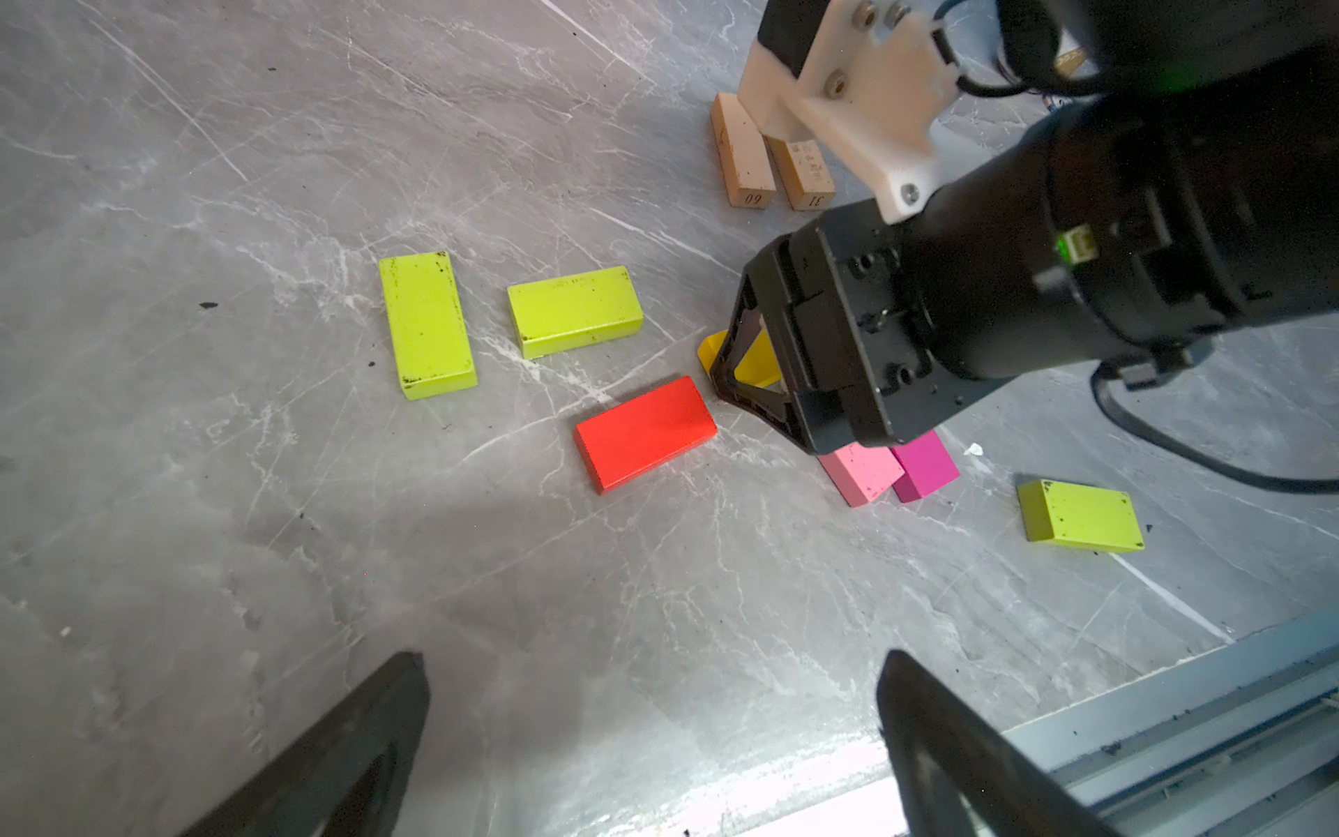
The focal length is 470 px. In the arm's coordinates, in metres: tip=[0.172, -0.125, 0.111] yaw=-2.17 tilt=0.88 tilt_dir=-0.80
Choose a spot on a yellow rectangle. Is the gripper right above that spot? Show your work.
Yellow rectangle: at (434, 361)
Where the gripper would land: (587, 651)
Error right in the image ≈ -0.072 m
Error up in the image ≈ 0.107 m
Image right, in the arm's axes = (cos(yaw), sin(yaw)) = (cos(-2.17), sin(-2.17)) = (-0.564, -0.826)
Image up, in the arm's axes = (-sin(yaw), cos(yaw)) = (0.826, -0.564)
Move = error right · image right + error up · image up = -0.072 · (-0.564, -0.826) + 0.107 · (0.826, -0.564) = (0.129, -0.001) m
Goal = tip + move = (0.172, -0.125) + (0.129, -0.001) = (0.301, -0.126) m
Distance to move = √(0.129² + (-0.001)²) = 0.129 m
Lined up (within 0.02 m)? 0.129 ≥ 0.02, so no
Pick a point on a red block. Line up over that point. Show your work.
Red block: at (653, 428)
Where the gripper would land: (587, 651)
Error right in the image ≈ 0.024 m
Error up in the image ≈ 0.085 m
Image right, in the arm's axes = (cos(yaw), sin(yaw)) = (cos(-2.17), sin(-2.17)) = (-0.564, -0.826)
Image up, in the arm's axes = (-sin(yaw), cos(yaw)) = (0.826, -0.564)
Move = error right · image right + error up · image up = 0.024 · (-0.564, -0.826) + 0.085 · (0.826, -0.564) = (0.057, -0.068) m
Goal = tip + move = (0.172, -0.125) + (0.057, -0.068) = (0.229, -0.193) m
Distance to move = √(0.057² + (-0.068)²) = 0.089 m
Already lined up (within 0.02 m)? 0.089 ≥ 0.02, so no
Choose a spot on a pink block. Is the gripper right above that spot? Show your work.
Pink block: at (862, 469)
Where the gripper would land: (587, 651)
Error right in the image ≈ 0.129 m
Error up in the image ≈ 0.074 m
Image right, in the arm's axes = (cos(yaw), sin(yaw)) = (cos(-2.17), sin(-2.17)) = (-0.564, -0.826)
Image up, in the arm's axes = (-sin(yaw), cos(yaw)) = (0.826, -0.564)
Move = error right · image right + error up · image up = 0.129 · (-0.564, -0.826) + 0.074 · (0.826, -0.564) = (-0.012, -0.148) m
Goal = tip + move = (0.172, -0.125) + (-0.012, -0.148) = (0.160, -0.273) m
Distance to move = √((-0.012)² + (-0.148)²) = 0.148 m
Lined up (within 0.02 m)? 0.148 ≥ 0.02, so no
